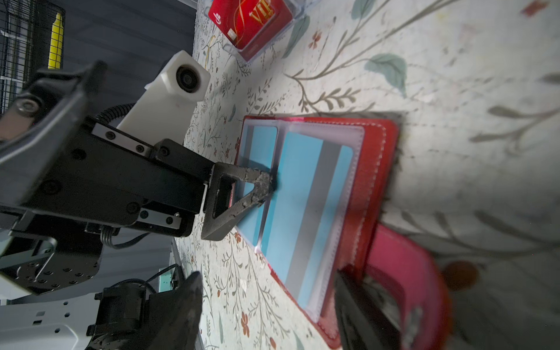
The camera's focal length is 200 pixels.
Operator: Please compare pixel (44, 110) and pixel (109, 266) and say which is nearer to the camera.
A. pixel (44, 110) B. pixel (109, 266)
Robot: A.
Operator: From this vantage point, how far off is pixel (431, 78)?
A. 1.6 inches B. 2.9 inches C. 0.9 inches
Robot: B.
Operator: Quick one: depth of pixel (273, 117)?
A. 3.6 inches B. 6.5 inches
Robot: B.
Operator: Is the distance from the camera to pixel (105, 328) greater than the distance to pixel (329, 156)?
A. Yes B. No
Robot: A.
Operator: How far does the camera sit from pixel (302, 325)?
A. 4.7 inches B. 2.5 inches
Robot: A.
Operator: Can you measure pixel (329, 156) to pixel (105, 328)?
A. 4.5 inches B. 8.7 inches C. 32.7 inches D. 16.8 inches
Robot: D.
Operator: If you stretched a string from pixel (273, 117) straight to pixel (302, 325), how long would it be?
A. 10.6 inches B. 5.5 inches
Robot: B.
